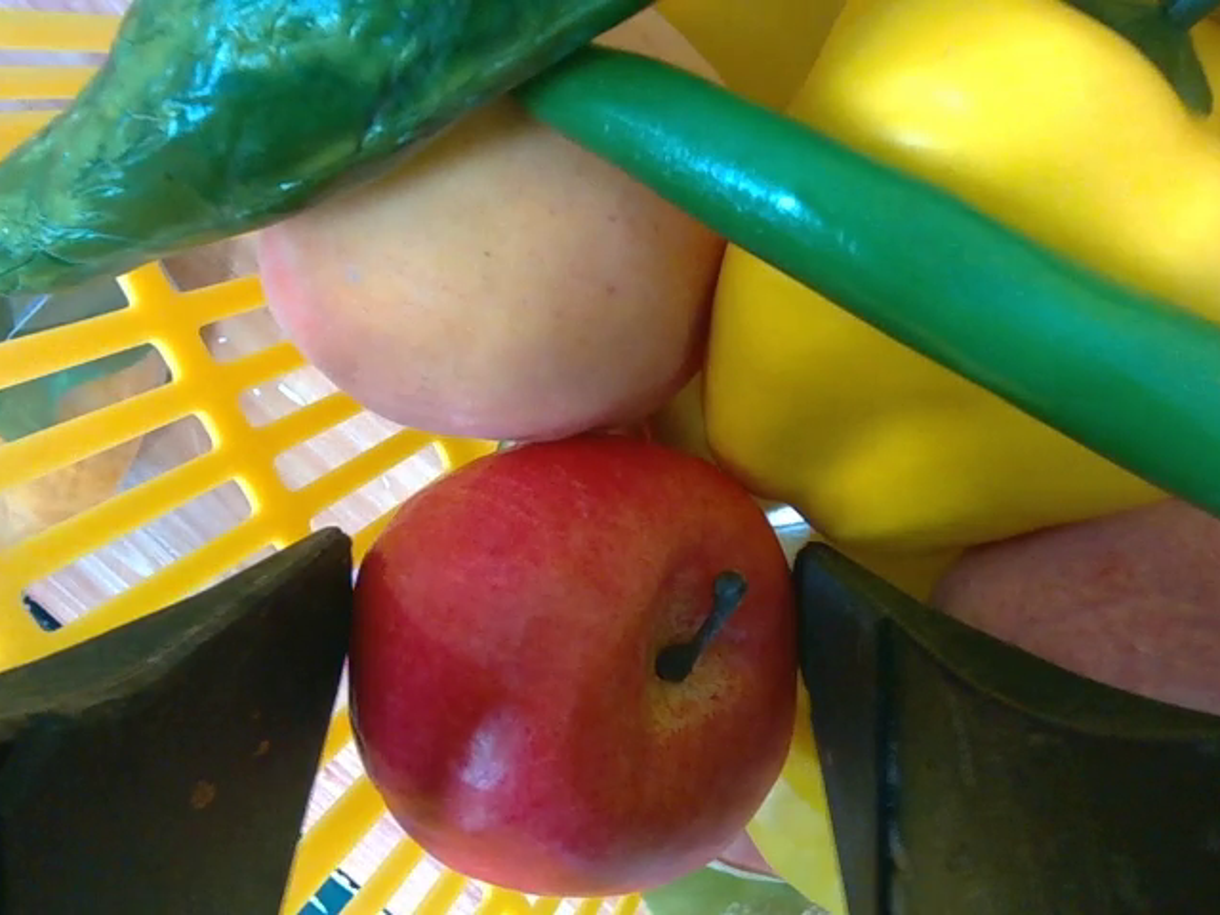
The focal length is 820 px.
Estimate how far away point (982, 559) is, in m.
0.12
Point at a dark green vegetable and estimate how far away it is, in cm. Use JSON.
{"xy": [243, 115], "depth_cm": 7.5}
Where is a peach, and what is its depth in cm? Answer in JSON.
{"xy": [490, 284], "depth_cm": 9.9}
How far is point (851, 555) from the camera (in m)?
0.13
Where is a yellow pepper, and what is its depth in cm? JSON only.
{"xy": [1024, 220], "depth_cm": 7.8}
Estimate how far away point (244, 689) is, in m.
0.10
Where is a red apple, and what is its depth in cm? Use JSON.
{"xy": [548, 670], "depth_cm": 10.7}
